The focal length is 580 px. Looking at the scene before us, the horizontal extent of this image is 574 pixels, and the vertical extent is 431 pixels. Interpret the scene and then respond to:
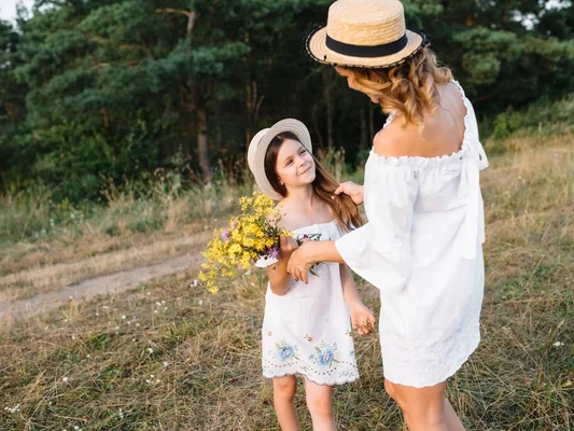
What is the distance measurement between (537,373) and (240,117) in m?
16.7

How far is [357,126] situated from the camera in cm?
2083

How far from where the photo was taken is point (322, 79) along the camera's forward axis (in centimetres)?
1849

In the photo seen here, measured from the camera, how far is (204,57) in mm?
12451

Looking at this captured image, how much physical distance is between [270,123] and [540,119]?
832 cm

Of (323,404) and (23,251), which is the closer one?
(323,404)

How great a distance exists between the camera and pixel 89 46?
14050 millimetres

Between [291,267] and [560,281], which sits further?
[560,281]

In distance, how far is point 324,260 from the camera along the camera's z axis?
1.98 m

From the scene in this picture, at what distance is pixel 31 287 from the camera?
5.26 metres

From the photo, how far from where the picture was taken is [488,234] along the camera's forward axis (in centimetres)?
503

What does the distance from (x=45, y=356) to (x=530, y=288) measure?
327 centimetres

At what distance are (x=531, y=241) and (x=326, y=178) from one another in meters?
2.86

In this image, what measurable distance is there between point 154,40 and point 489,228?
12384mm

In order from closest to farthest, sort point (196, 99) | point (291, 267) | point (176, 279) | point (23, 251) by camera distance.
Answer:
point (291, 267) → point (176, 279) → point (23, 251) → point (196, 99)

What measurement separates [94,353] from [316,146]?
17.6 metres

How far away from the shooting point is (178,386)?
3.37 m

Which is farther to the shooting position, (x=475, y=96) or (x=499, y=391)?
(x=475, y=96)

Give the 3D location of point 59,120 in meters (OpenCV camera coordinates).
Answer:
(-7.33, -3.08, 18.76)

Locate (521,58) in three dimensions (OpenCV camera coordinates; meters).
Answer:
(6.41, -4.28, 15.87)

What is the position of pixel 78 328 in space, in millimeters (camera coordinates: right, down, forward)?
(-1485, 800, 4131)

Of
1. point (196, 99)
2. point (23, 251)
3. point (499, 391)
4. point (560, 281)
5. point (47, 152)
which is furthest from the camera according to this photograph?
point (47, 152)

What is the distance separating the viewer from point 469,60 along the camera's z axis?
49.1 feet
